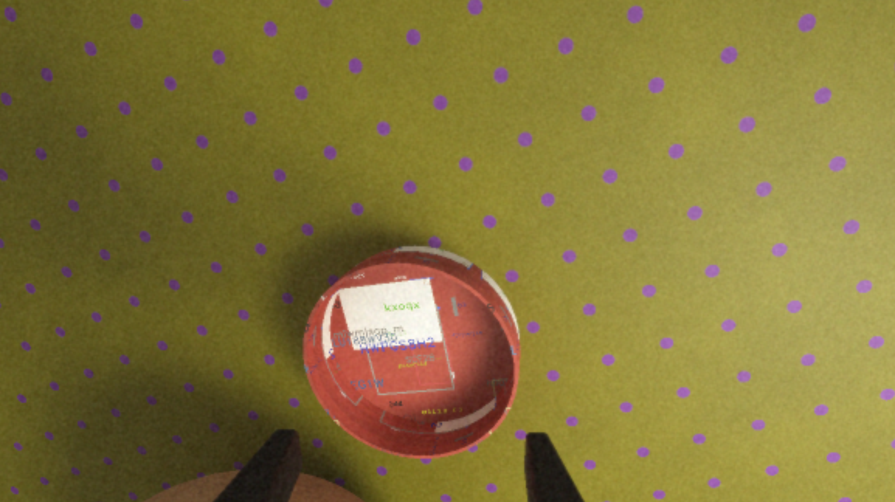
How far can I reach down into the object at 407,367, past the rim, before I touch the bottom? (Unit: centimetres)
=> 2.3
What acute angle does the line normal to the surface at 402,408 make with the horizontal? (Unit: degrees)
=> 88
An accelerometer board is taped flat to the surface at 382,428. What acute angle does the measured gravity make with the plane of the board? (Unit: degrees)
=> 2
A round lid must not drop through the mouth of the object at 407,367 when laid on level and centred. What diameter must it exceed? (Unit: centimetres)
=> 8.3
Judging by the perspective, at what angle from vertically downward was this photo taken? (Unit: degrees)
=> 20
